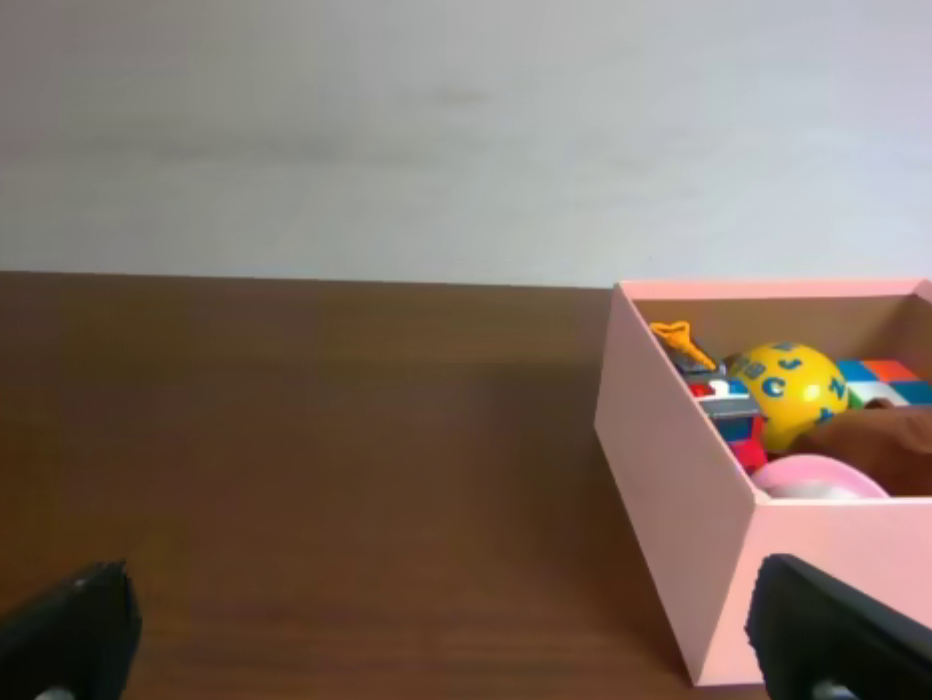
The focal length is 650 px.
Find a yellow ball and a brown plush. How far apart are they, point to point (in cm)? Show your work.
Yellow ball: at (792, 380), depth ≈ 35.4 cm
Brown plush: at (930, 450), depth ≈ 29.0 cm
Offset in the image plane ≈ 4.2 cm
Depth offset = 35.4 - 29.0 = 6.4 cm
Straight-line distance = sqrt(offset in the image plane^2 + depth offset^2) = sqrt(4.2^2 + 6.4^2) = 7.7 cm
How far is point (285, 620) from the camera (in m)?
0.296
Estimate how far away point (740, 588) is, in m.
0.237
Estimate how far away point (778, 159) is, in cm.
55.8
